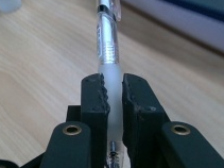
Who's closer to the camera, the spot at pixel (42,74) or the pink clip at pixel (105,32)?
the pink clip at pixel (105,32)

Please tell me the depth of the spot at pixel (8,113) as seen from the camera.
roughly 0.171 metres

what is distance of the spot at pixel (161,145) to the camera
roughly 0.072 metres

